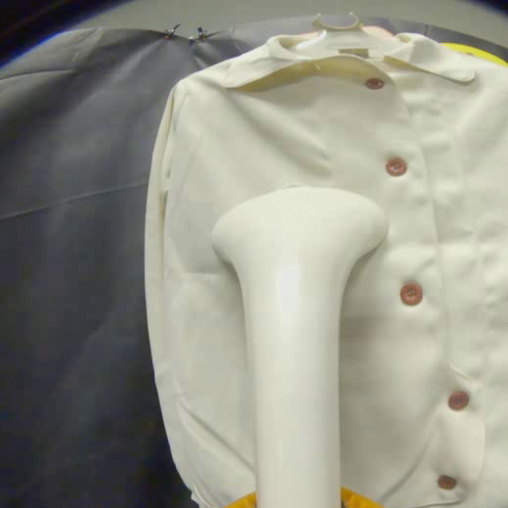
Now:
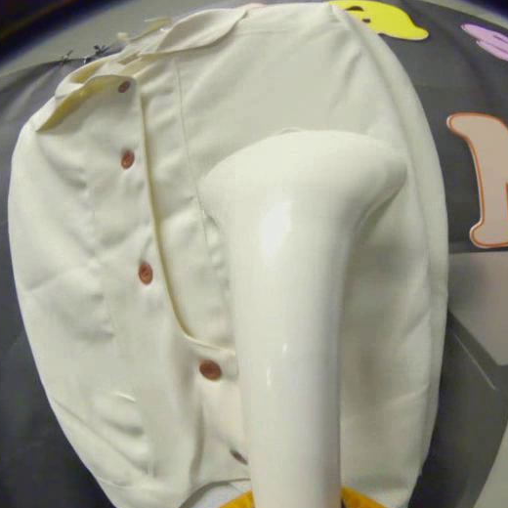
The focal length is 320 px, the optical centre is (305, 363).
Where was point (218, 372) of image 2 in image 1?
[467, 405]
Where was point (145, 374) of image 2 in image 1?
[376, 401]
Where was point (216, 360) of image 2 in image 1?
[469, 394]
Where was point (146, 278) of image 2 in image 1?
[415, 300]
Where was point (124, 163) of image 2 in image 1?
[393, 169]
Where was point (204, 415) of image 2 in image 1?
[434, 446]
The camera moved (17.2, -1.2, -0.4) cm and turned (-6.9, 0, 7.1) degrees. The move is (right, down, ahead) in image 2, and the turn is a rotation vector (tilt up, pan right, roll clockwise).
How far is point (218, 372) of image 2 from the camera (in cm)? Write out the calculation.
In image 1: (467, 405)
Lens distortion: too large to triangulate
Depth: about 20.7 cm
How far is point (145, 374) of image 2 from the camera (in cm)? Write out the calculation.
In image 1: (376, 401)
Lens distortion: too large to triangulate
Depth: about 22.2 cm
